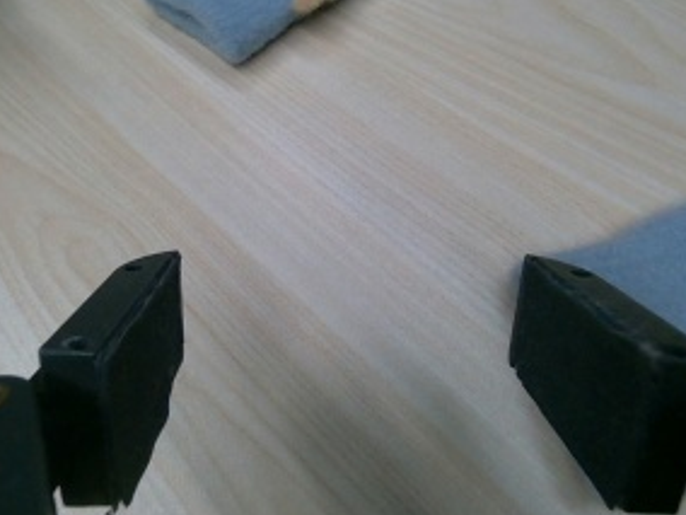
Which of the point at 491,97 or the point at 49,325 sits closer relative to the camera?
the point at 49,325

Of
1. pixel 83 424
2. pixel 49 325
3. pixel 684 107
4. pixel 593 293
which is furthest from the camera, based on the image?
pixel 684 107

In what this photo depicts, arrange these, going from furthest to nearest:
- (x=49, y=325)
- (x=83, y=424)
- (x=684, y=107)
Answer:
(x=684, y=107), (x=49, y=325), (x=83, y=424)

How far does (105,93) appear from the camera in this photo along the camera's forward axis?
18.0 cm

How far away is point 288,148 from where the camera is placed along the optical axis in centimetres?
16.7

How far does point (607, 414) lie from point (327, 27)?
0.161 metres

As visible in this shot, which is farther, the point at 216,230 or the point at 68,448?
the point at 216,230

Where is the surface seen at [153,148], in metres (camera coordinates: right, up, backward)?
(-0.063, 0.036, -0.168)

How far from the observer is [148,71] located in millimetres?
184

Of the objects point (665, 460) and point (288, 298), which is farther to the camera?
point (288, 298)

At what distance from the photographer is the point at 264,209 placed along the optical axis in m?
0.157

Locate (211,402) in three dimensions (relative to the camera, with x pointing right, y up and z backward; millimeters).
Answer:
(-34, -37, -132)

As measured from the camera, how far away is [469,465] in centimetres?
12.6

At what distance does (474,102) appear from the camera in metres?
0.174

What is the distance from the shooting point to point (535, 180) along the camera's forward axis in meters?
0.160

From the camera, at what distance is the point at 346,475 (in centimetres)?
12.5

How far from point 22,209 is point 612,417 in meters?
0.166

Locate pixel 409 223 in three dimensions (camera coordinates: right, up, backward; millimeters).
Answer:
(19, 10, -154)

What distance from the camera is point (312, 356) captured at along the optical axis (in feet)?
0.451

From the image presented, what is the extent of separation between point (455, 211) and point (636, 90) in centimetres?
7.5

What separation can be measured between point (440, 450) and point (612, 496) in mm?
54

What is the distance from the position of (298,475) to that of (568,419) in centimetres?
6.5

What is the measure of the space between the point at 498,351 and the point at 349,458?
4.6cm
